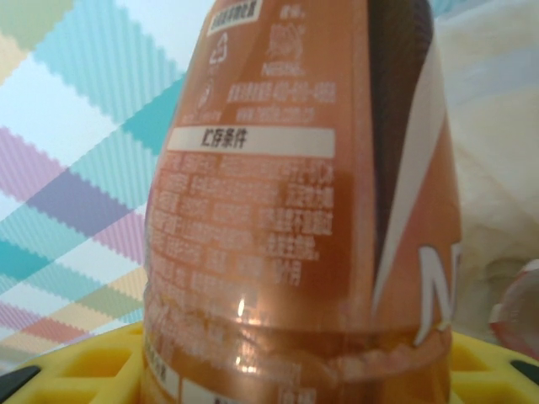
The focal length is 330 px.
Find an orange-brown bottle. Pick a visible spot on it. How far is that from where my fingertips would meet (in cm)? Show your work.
Where the fingertips would meet: pixel (270, 327), depth ≈ 9.3 cm
Orange-brown bottle: pixel (304, 223), depth ≈ 5.5 cm
Forward = object depth - fingertip depth = 5.5 - 9.3 = -3.8 cm
Right of the fingertips ≈ 0.5 cm
Down from the fingertips ≈ -3.2 cm
Distance = sqrt(forward^2 + right^2 + down^2) = sqrt((-3.8)^2 + 0.5^2 + (-3.2)^2) = 5.0 cm
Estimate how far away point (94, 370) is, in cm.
7.0
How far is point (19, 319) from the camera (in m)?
0.594
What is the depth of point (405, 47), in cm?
6.1
